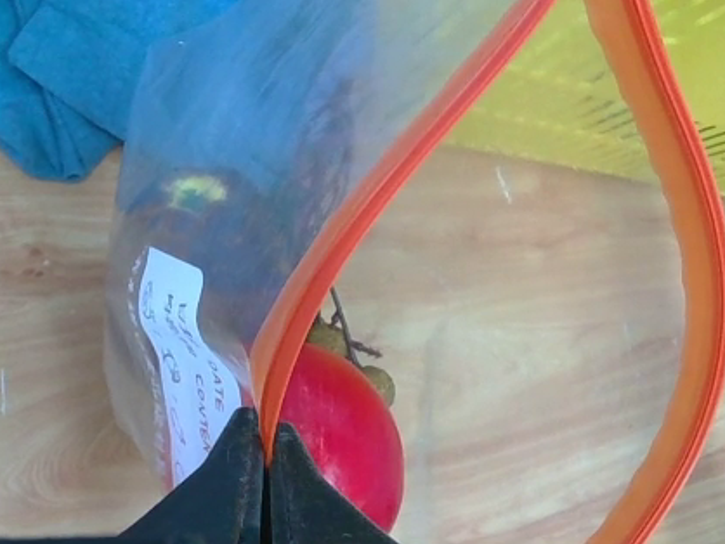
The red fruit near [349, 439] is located 0.059 metres from the end effector's fingertips.
